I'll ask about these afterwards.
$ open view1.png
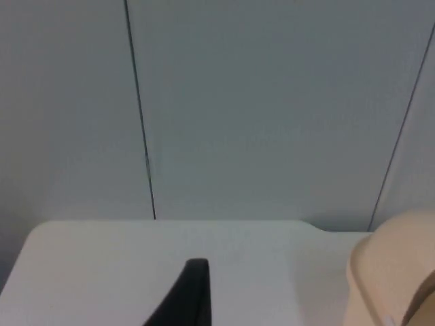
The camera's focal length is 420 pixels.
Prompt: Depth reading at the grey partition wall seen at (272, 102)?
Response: Estimated at 23.9 inches.

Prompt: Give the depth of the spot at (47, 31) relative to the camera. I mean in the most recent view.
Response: Maybe 21.1 inches.

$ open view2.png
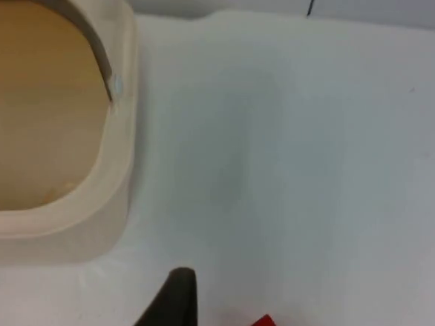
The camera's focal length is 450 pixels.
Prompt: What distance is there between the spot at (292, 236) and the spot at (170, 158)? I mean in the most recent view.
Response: approx 6.1 inches

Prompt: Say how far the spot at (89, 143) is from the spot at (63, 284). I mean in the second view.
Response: 6.0 inches

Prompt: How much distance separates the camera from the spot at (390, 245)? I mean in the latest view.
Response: Close to 18.1 inches.

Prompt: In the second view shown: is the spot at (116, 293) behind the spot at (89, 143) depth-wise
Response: Nope

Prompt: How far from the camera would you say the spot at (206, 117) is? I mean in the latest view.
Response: I'd say 20.7 inches.

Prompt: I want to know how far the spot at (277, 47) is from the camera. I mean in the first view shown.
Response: Depth: 21.9 inches.

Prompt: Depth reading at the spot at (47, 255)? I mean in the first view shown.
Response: The camera is 27.3 inches from the spot at (47, 255).

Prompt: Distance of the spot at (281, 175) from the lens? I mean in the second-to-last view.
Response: I'd say 27.5 inches.

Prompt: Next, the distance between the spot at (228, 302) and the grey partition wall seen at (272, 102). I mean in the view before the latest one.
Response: About 12.0 inches apart.

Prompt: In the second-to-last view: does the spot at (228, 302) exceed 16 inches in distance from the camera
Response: Yep

